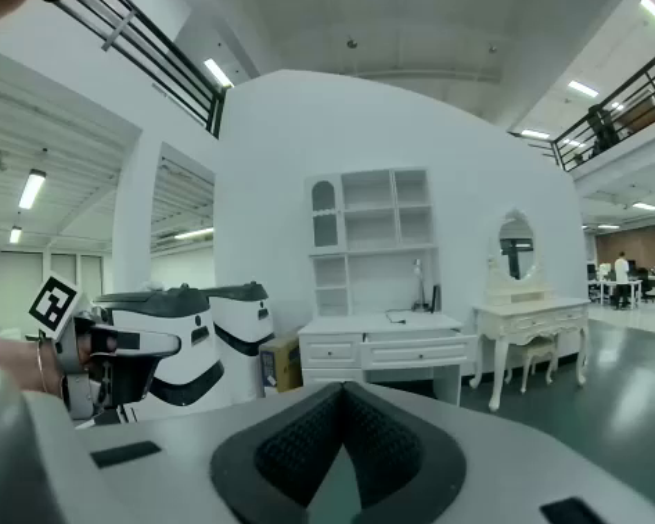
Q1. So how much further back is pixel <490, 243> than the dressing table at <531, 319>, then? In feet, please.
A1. 1.6

